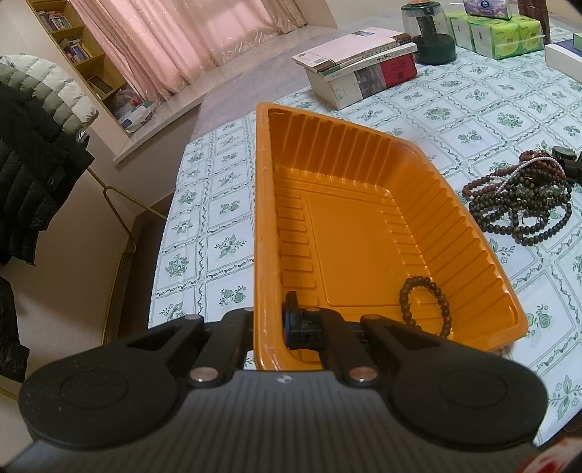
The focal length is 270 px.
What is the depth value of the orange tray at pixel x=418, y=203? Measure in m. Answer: 0.27 meters
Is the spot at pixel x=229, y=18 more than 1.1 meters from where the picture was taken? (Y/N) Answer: Y
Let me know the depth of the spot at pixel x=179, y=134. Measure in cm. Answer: 136 centimeters
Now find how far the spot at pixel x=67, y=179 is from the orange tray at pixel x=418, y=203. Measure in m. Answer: 0.92 meters
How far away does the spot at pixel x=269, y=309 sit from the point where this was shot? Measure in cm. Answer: 11 centimeters
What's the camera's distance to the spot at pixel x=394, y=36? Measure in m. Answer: 0.44 meters
